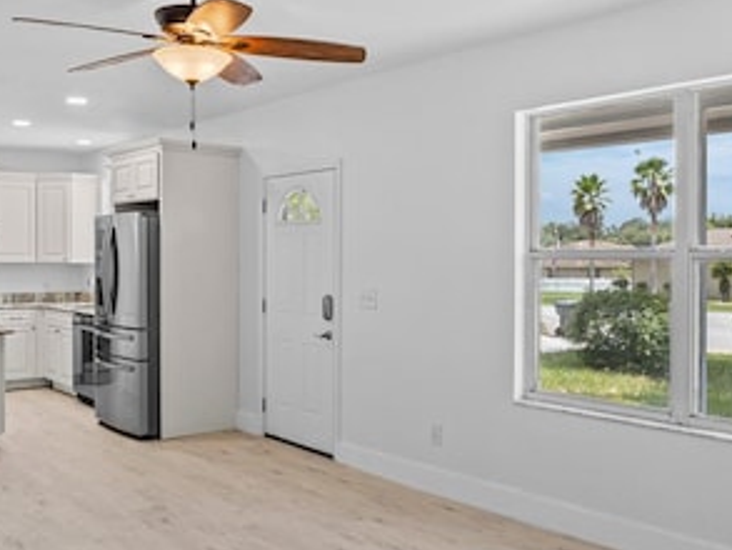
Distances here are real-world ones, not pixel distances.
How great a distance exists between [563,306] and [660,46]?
1.42m

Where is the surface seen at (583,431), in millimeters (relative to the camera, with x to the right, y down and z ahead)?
(1078, 773, 4390)

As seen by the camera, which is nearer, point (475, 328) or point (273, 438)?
point (475, 328)

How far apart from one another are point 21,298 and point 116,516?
5.31 metres

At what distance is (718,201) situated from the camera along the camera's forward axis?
4.02 m

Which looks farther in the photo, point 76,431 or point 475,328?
point 76,431

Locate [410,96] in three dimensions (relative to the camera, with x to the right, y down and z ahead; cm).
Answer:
(27, -110, 531)

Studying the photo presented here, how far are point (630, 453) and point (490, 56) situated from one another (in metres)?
2.22

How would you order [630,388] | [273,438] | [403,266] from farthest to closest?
[273,438] → [403,266] → [630,388]

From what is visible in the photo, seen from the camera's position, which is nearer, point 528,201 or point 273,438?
point 528,201

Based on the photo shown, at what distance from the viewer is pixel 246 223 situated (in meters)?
6.82

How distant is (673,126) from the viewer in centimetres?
414

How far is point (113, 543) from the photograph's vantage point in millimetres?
4195

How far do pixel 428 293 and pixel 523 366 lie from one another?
2.48 feet

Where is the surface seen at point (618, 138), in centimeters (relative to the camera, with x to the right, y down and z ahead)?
(128, -69, 443)

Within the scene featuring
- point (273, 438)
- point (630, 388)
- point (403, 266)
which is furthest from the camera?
point (273, 438)

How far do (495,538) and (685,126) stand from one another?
219cm

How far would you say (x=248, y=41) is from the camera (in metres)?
3.48

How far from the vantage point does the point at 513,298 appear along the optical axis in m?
4.73

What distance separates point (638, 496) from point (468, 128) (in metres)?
2.14

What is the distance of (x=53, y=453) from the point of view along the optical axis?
19.7 ft

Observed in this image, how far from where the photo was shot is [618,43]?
4.20m

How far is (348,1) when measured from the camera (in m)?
3.97
